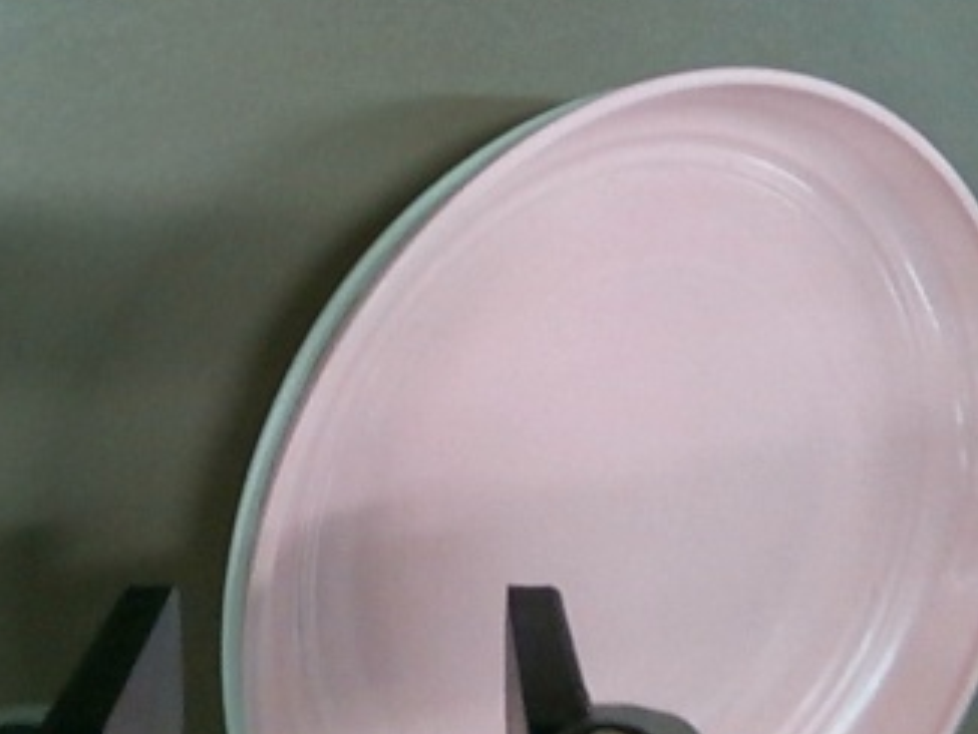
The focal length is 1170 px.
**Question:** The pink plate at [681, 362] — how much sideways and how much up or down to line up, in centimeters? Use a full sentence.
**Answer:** You point straight at the pink plate after moving 6.9 cm right and 2.0 cm up.

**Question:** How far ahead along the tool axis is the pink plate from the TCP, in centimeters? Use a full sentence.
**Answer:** Ignoring sideways offset, the pink plate is ahead of the fingertips along the tool axis by 9.4 cm.

